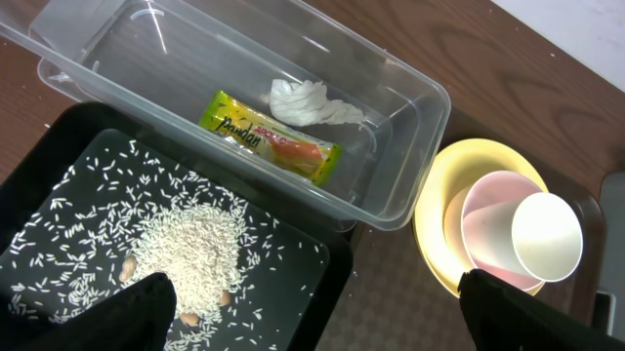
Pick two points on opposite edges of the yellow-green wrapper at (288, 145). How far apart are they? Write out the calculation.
True size ≈ 13.2 cm
Opposite edges: (209, 106), (333, 168)
Size in pixels = √((333 − 209)² + (168 − 106)²) = 139 px
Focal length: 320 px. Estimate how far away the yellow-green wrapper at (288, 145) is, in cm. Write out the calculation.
Depth = focal length × true size / size in pixels = 320 × 13.2 / 139 = 30.4 cm
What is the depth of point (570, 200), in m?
0.397
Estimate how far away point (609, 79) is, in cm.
46.3
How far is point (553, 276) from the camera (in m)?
0.268
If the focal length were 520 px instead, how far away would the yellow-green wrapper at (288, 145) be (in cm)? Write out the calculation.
Depth = focal length × true size / size in pixels = 520 × 13.2 / 139 = 49.4 cm
